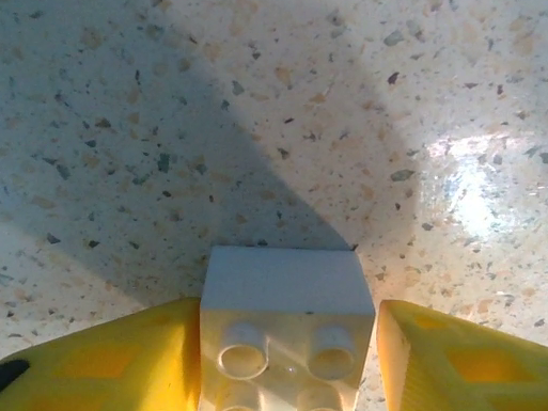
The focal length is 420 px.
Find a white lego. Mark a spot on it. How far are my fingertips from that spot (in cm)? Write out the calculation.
Where the fingertips would meet: at (291, 321), depth ≈ 9.3 cm
White lego: at (287, 314), depth ≈ 7.5 cm
Forward = object depth - fingertip depth = 7.5 - 9.3 = -1.8 cm
Right of the fingertips ≈ -0.1 cm
Down from the fingertips ≈ -0.8 cm
Distance = sqrt(forward^2 + right^2 + down^2) = sqrt((-1.8)^2 + (-0.1)^2 + (-0.8)^2) = 2.0 cm
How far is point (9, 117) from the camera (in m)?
0.077
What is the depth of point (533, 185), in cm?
8.6
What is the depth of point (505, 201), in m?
0.087
